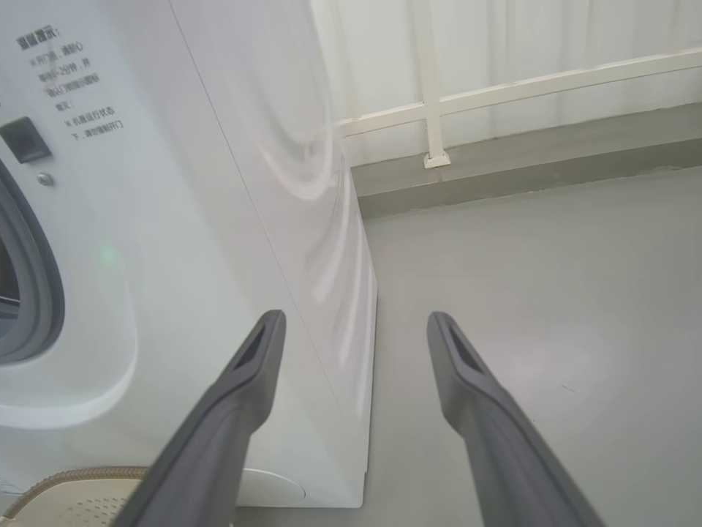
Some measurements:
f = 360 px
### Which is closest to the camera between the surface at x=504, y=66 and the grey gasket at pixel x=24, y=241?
grey gasket at pixel x=24, y=241

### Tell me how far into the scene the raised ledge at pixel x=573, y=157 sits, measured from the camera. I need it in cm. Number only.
95.6

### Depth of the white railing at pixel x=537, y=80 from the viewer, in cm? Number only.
100.4

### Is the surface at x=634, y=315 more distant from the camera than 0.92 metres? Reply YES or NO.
NO

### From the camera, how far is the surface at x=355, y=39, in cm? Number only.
103.4

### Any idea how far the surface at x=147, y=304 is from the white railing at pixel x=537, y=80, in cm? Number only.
112.3

